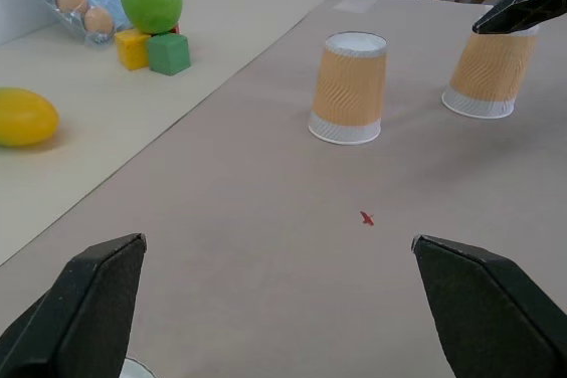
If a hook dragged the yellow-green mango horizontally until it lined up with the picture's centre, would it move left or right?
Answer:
right
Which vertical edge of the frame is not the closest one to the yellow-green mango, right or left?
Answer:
right
